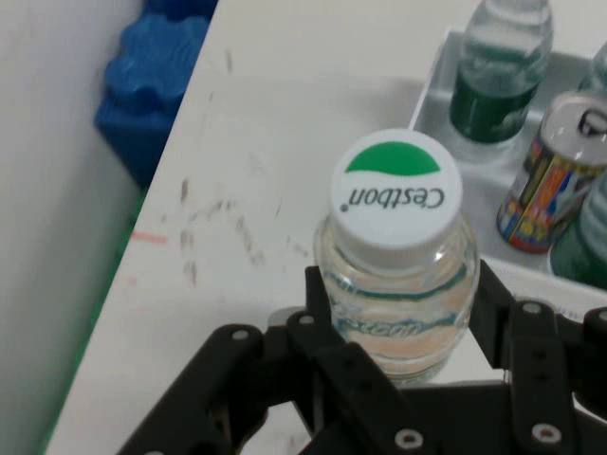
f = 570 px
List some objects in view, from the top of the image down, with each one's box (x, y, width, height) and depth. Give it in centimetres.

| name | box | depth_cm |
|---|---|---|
| white tray | [410, 30, 179, 244] | 48.8 |
| colorful metal can | [497, 92, 110, 161] | 34.4 |

